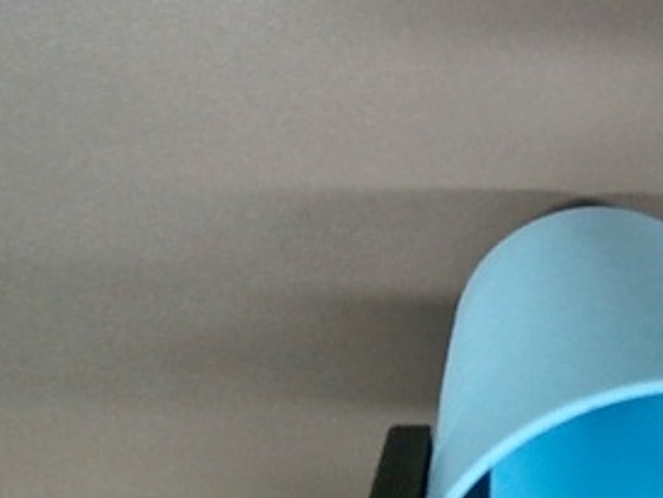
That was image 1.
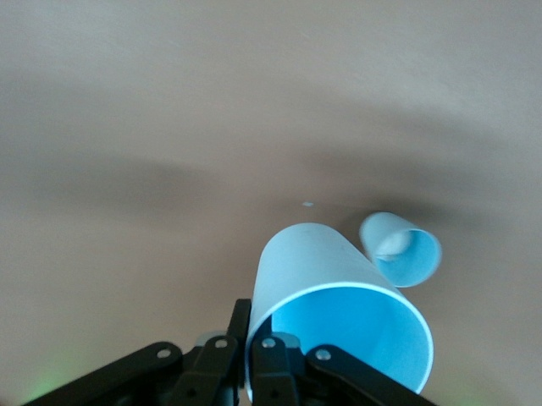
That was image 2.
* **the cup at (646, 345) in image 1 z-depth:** 12 cm.
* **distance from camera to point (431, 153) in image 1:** 20 cm.
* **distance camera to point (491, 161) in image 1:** 20 cm.
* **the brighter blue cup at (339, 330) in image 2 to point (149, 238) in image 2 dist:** 32 cm.
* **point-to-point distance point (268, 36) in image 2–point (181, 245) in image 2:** 28 cm.
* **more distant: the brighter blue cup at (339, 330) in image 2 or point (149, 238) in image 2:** Point (149, 238) in image 2.
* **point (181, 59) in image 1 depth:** 20 cm.
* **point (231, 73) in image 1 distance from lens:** 20 cm.
